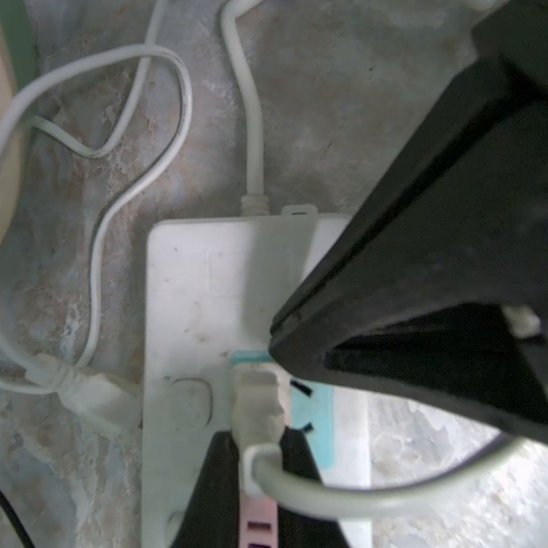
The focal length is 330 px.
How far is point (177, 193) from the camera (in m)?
0.14
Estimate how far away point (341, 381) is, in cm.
9.5
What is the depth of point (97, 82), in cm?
15.2
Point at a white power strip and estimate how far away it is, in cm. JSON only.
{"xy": [226, 268], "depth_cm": 11.1}
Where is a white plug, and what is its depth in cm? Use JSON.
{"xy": [106, 400], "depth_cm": 14.5}
